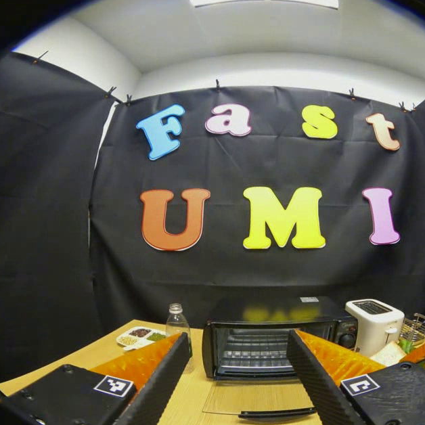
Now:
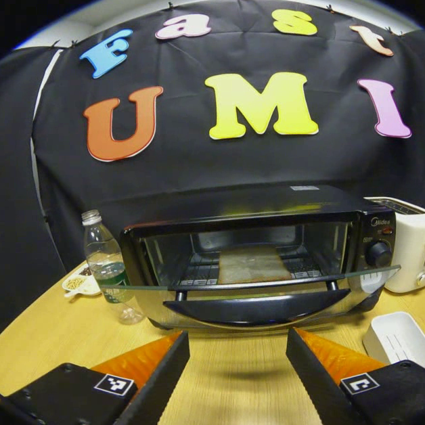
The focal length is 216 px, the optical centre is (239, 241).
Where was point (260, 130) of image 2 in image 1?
[282, 244]
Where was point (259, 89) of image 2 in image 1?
[284, 205]
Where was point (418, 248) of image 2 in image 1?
[379, 334]
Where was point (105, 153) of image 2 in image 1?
[157, 242]
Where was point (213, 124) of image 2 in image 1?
[247, 235]
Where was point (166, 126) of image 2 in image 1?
[210, 229]
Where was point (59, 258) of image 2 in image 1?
[96, 313]
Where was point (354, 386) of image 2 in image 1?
on the gripper
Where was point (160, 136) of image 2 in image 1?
[205, 237]
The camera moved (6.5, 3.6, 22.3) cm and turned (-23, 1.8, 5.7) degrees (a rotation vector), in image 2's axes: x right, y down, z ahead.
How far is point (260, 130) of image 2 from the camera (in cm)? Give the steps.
Same point in image 1: (282, 244)
Lens distortion: too large to triangulate
Depth by eye: about 57.5 cm
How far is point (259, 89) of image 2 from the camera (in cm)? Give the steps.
Same point in image 1: (284, 205)
Lens distortion: too large to triangulate
Depth by eye: about 52.6 cm
